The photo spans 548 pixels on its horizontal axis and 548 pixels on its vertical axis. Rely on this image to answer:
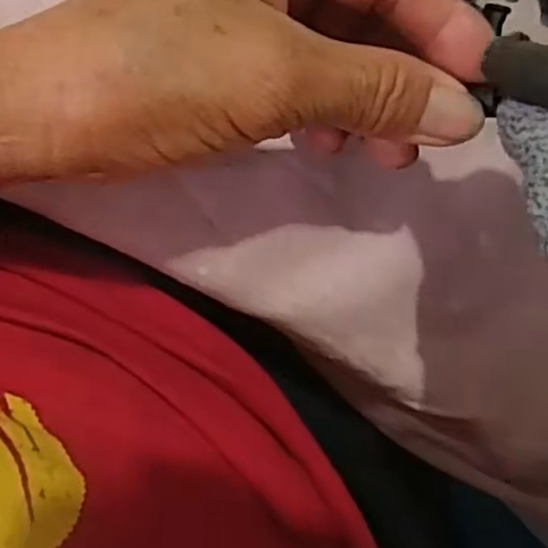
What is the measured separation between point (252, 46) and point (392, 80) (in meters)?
0.040

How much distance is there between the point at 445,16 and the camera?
183 millimetres

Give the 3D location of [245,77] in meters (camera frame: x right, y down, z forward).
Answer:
(-0.006, -0.044, 0.159)

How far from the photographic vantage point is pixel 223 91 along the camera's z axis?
159mm

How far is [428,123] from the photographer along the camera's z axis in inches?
7.47

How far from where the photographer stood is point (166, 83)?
15.6cm

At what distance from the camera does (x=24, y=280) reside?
0.748 feet

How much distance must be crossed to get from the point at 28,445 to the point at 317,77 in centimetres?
10.9

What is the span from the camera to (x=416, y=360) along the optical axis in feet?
0.881

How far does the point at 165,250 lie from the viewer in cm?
23.8

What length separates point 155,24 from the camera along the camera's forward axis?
15.5cm

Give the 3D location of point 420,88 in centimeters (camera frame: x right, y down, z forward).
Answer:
(3.7, -4.8, 18.5)

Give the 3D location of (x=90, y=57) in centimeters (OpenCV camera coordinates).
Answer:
(-4.1, -4.8, 15.3)

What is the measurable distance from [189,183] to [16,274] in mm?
61

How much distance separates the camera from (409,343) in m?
0.266
